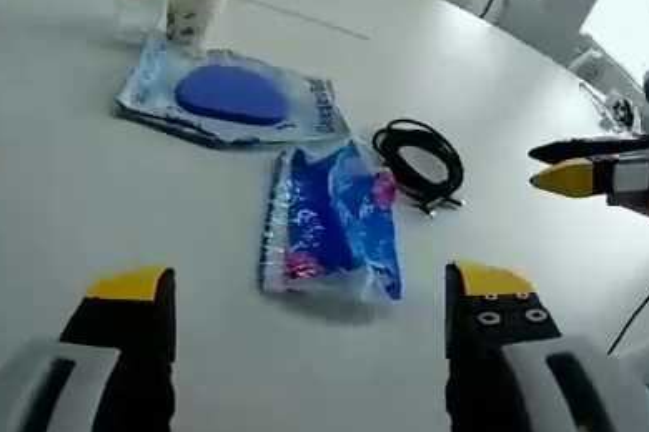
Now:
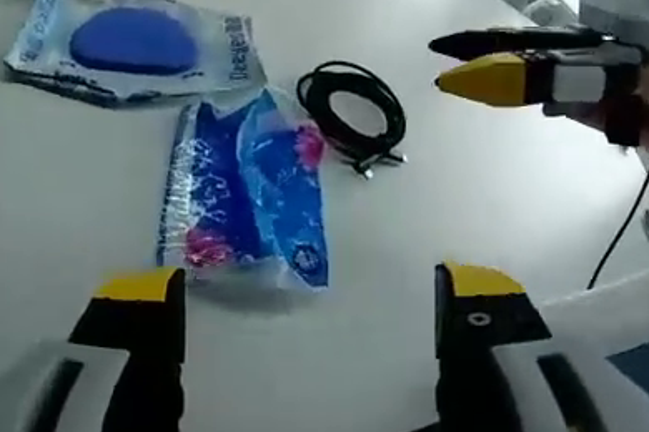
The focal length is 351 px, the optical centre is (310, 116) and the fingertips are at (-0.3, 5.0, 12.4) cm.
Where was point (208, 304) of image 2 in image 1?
[298, 312]
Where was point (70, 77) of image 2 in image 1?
[179, 120]
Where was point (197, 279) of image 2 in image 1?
[290, 292]
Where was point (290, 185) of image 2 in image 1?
[370, 219]
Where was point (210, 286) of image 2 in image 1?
[301, 298]
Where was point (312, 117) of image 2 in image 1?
[387, 164]
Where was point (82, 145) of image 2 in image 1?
[191, 178]
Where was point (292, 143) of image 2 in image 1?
[370, 186]
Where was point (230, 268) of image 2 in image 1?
[321, 281]
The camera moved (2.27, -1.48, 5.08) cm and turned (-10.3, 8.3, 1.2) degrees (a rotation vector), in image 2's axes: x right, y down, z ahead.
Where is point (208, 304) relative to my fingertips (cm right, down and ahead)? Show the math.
Match in image 1: (298, 312)
Lens distortion: noticeable, but triangulation still works here
Corrected for the turn = (298, 312) rotated by (10.3, -8.3, -1.2) degrees = (253, 239)
Shift in y = 239 − 304 = -65 px
Pixels from centre = 239 − 116 = 123 px
Depth = (focal length × move down − pixels from centre × move ahead) / shift = (351 × (-1.48) − 123 × 5.08) / (-65) = (-519.48 − 624.84) / (-65) = -1144.32 / (-65) = 17.6 cm
Right of the camera ≈ -5.9 cm
Down from the camera ≈ 10.9 cm
Offset = (right, down, depth) − fingertips = (-5.9, 10.9, 17.6) − (-0.3, 5.0, 12.4) = (-5.6, 5.9, 5.2) cm
Is that point where the fingertips would close? no
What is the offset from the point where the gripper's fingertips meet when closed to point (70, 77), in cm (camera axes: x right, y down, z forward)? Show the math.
Match in image 1: (179, 120)
Lens distortion: too large to triangulate
Depth by eye ≈ 21.3 cm
Right of the camera ≈ -17.6 cm
Down from the camera ≈ -2.8 cm
Offset = (right, down, depth) − fingertips = (-17.6, -2.8, 21.3) − (-0.3, 5.0, 12.4) = (-17.3, -7.8, 8.9) cm
Is that point where the fingertips would close? no
